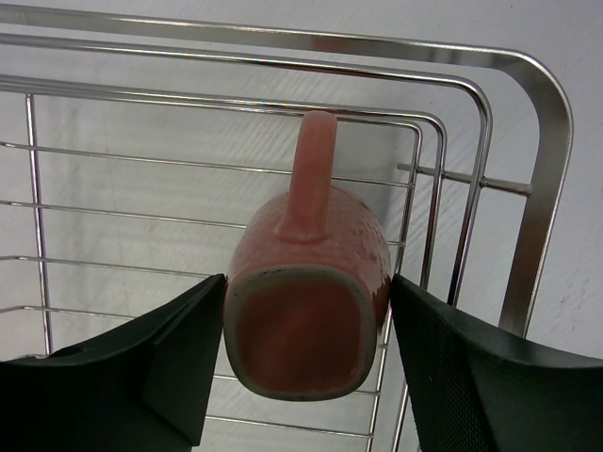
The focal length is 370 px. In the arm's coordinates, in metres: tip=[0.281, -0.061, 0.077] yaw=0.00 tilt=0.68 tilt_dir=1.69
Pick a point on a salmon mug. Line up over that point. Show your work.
Salmon mug: at (306, 300)
Where the gripper would land: (305, 276)
Offset right in the picture ≈ 0.005 m
Offset up in the picture ≈ 0.008 m (measured in the arm's xy plane; from this camera angle, the point appears below the landing spot)
Picture right, in the arm's axes = (cos(yaw), sin(yaw)) = (cos(0.00), sin(0.00)) = (1.000, 0.000)
Picture up, in the arm's axes = (-sin(yaw), cos(yaw)) = (0.000, 1.000)
Move = offset right * picture right + offset up * picture up = 0.005 * (1.000, 0.000) + 0.008 * (0.000, 1.000) = (0.005, 0.008) m
Goal = tip + move = (0.281, -0.061) + (0.005, 0.008) = (0.286, -0.053) m
Length of the move = sqrt(0.005^2 + 0.008^2) = 0.009 m
Lined up before the move (within 0.02 m)? 0.009 < 0.02, so yes
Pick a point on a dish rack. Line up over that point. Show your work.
Dish rack: at (541, 192)
Where the gripper would land: (305, 276)
Offset right in the picture ≈ 0.068 m
Offset up in the picture ≈ 0.039 m
Picture right, in the arm's axes = (cos(yaw), sin(yaw)) = (cos(0.00), sin(0.00)) = (1.000, 0.000)
Picture up, in the arm's axes = (-sin(yaw), cos(yaw)) = (0.000, 1.000)
Move = offset right * picture right + offset up * picture up = 0.068 * (1.000, 0.000) + 0.039 * (0.000, 1.000) = (0.068, 0.039) m
Goal = tip + move = (0.281, -0.061) + (0.068, 0.039) = (0.349, -0.022) m
Length of the move = sqrt(0.068^2 + 0.039^2) = 0.078 m
Lined up before the move (within 0.02 m)? 0.078 >= 0.02, so no
